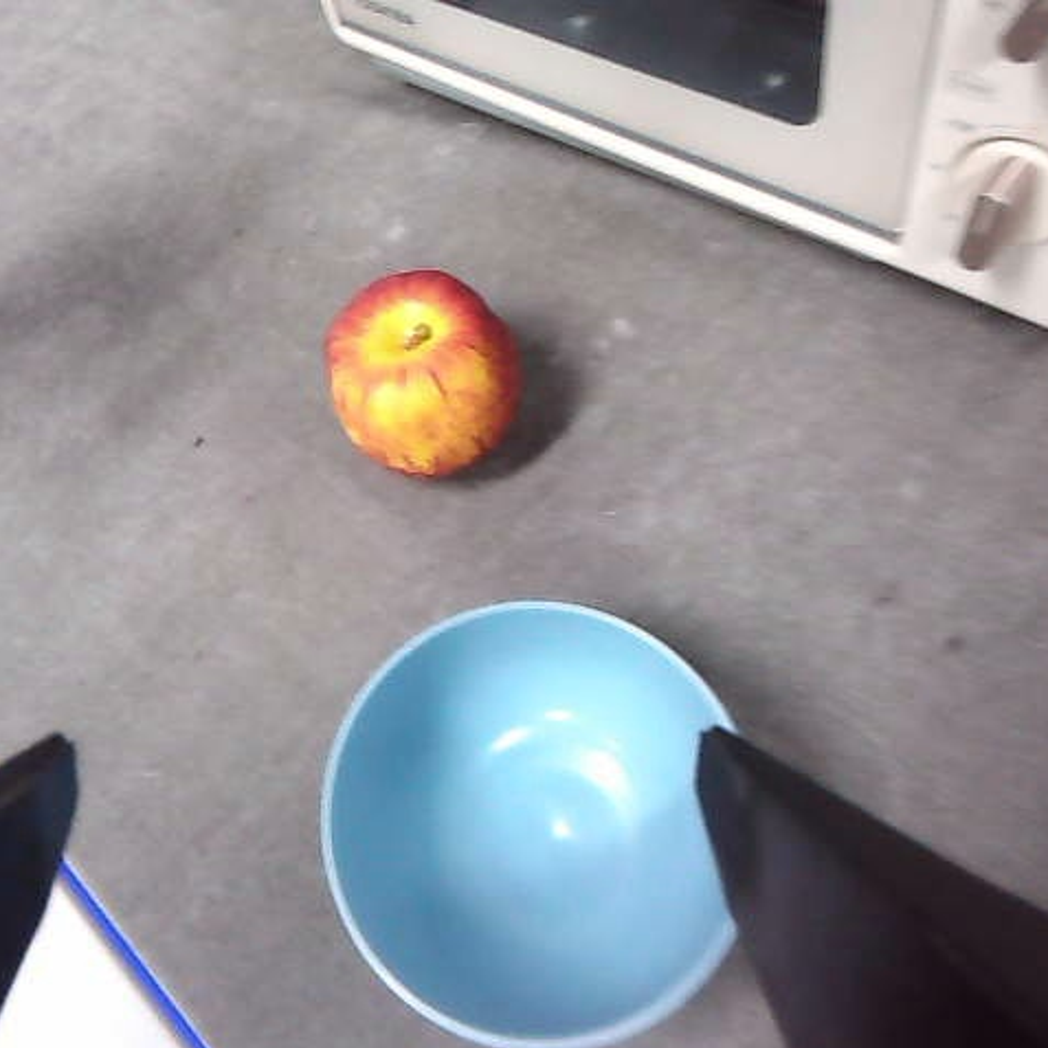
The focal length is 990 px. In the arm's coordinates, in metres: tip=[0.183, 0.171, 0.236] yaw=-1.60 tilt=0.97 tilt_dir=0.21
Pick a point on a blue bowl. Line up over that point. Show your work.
Blue bowl: pixel (524, 866)
Going straight down, the gripper lands at: (597, 976)
Offset right in the picture ~ -0.022 m
Offset up in the picture ~ 0.033 m
Picture right, in the arm's axes = (cos(yaw), sin(yaw)) = (cos(-1.60), sin(-1.60)) = (-0.029, -1.000)
Picture up, in the arm's axes = (-sin(yaw), cos(yaw)) = (1.000, -0.029)
Move = offset right * picture right + offset up * picture up = -0.022 * (-0.029, -1.000) + 0.033 * (1.000, -0.029) = (0.034, 0.021) m
Target = tip + move = (0.183, 0.171) + (0.034, 0.021) = (0.217, 0.192) m
Distance to move = sqrt(0.034**2 + 0.021**2) = 0.040 m
Already lined up (within 0.02 m)? 0.040 >= 0.02, so no
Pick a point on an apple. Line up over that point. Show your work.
Apple: pixel (420, 357)
Going straight down, the gripper lands at: (597, 976)
Offset right in the picture ~ -0.036 m
Offset up in the picture ~ 0.196 m
Picture right, in the arm's axes = (cos(yaw), sin(yaw)) = (cos(-1.60), sin(-1.60)) = (-0.029, -1.000)
Picture up, in the arm's axes = (-sin(yaw), cos(yaw)) = (1.000, -0.029)
Move = offset right * picture right + offset up * picture up = -0.036 * (-0.029, -1.000) + 0.196 * (1.000, -0.029) = (0.197, 0.030) m
Target = tip + move = (0.183, 0.171) + (0.197, 0.030) = (0.380, 0.201) m
Distance to move = sqrt(0.197**2 + 0.030**2) = 0.199 m
Already lined up (within 0.02 m)? 0.199 >= 0.02, so no
